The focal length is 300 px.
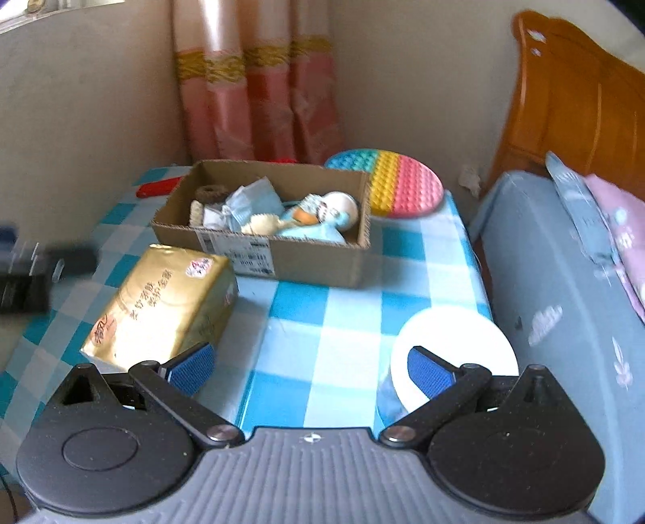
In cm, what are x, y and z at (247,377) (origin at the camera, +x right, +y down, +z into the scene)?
(-5.6, 8.8, 25.0)

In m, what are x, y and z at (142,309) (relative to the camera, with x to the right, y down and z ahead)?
(-0.140, 0.027, 0.220)

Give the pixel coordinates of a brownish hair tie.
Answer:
(209,194)

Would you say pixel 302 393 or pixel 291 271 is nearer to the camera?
pixel 302 393

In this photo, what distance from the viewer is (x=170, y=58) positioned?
0.458 meters

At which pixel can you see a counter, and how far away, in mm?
[322, 319], 294 mm

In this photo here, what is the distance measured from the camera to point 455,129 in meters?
0.950

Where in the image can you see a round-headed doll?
[334, 208]

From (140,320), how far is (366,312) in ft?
0.694

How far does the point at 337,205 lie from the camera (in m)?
0.326

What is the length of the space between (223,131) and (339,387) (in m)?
0.498

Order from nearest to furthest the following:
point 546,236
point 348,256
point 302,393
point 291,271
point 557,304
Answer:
point 302,393 → point 348,256 → point 291,271 → point 557,304 → point 546,236

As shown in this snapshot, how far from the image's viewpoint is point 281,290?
0.316m

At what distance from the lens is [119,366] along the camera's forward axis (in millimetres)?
187

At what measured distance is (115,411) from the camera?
55 mm

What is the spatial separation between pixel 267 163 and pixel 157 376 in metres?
0.334

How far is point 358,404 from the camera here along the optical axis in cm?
23.4

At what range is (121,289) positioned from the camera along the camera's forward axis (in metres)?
0.234

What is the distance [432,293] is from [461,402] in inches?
10.53
